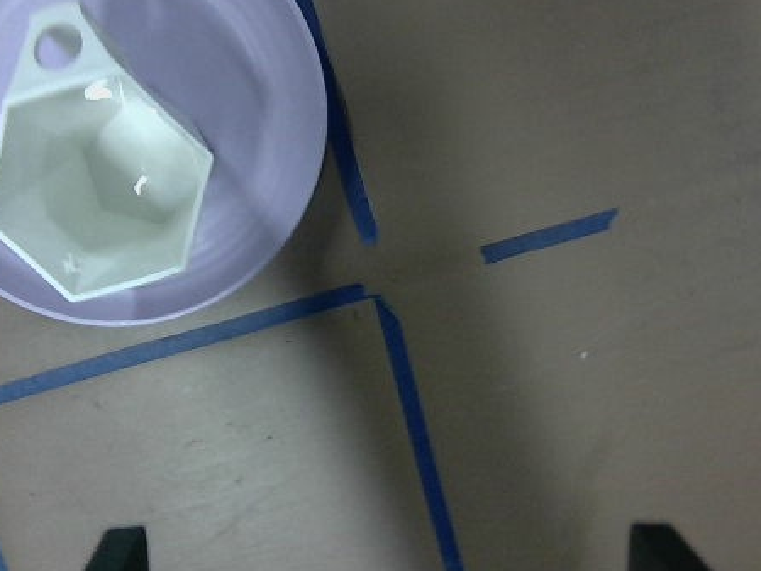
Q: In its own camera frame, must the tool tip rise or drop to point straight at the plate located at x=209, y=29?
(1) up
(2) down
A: 1
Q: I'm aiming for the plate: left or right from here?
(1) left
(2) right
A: 1
